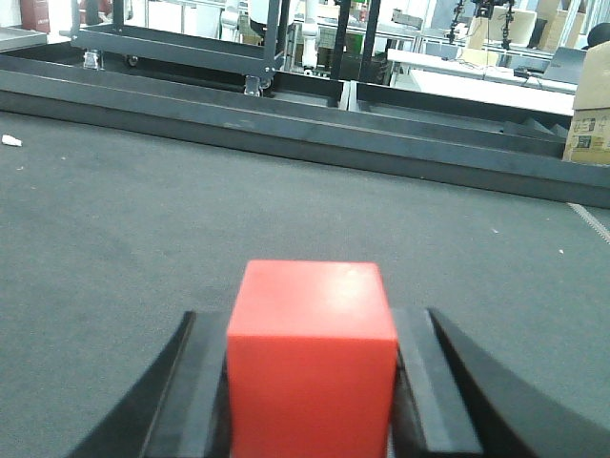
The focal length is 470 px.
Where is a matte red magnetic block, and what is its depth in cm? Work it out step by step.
Position in the image: (312, 358)
Opposite edges: (227, 359), (396, 359)
Size in pixels = 396 - 227 = 169 px
Actual size ≈ 3.3 cm
Distance from the camera = focal length × actual size / size in pixels = 470 × 3.3 / 169 = 9.2 cm
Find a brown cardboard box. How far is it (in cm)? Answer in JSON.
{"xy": [591, 125], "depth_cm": 99.1}
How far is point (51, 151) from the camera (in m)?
0.80
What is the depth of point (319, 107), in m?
1.11
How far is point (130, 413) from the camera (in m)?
0.08
